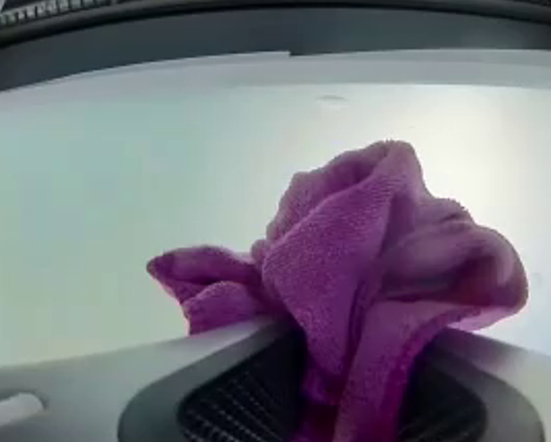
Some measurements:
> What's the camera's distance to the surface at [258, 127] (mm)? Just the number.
216
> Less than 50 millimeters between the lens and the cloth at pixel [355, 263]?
No.
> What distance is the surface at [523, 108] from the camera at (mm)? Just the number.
200
